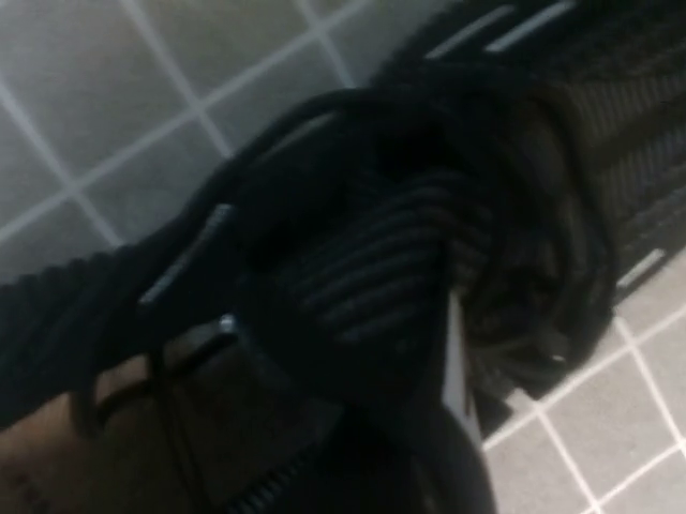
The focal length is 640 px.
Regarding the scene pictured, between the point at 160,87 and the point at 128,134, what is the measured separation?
15mm

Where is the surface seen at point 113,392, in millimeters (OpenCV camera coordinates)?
(-62, 36, 182)

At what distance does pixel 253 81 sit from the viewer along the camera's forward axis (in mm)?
178

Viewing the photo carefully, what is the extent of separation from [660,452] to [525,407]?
6.0 cm

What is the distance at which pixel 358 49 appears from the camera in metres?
0.182

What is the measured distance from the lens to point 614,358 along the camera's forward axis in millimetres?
223

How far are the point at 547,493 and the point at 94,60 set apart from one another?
0.658ft

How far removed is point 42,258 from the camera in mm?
175

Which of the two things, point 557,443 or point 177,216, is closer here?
point 177,216

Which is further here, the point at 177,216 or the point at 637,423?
the point at 637,423

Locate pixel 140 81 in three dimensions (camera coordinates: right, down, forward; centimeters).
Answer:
(-5.1, -4.8, 17.2)

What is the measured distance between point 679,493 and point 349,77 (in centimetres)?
19.6

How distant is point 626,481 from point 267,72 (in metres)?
0.190

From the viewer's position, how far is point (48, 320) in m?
0.170

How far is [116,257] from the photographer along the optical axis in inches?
6.91

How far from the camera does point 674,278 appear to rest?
222 mm

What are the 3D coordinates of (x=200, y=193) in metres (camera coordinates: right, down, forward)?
(-0.037, -0.020, 0.178)

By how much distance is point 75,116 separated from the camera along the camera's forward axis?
0.558ft

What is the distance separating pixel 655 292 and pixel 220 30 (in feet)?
0.538

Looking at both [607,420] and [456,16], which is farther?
[607,420]

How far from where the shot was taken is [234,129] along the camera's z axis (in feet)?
0.589
